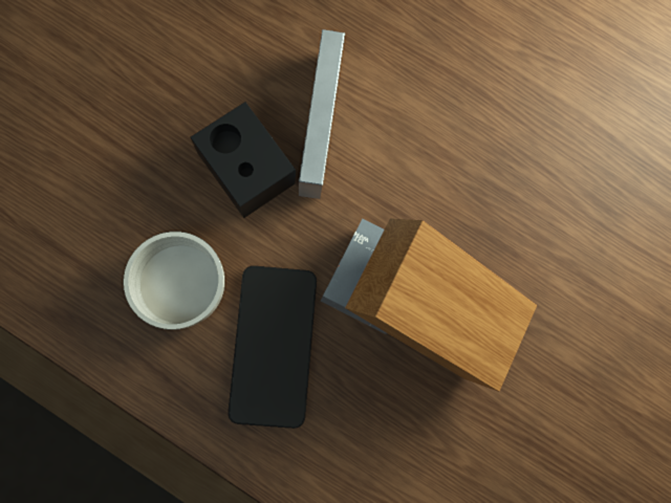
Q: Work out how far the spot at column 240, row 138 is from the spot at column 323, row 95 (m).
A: 0.091
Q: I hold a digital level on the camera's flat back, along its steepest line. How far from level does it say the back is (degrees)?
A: 11
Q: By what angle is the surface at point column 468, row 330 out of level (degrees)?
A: 30
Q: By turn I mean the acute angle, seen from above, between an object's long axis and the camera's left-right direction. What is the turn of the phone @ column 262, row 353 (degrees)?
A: 85
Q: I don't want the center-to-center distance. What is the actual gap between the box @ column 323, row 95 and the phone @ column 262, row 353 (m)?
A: 0.075
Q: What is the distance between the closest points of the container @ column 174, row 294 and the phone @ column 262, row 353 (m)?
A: 0.017
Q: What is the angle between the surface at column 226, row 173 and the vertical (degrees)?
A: 90
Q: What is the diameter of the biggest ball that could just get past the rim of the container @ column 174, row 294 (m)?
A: 0.082
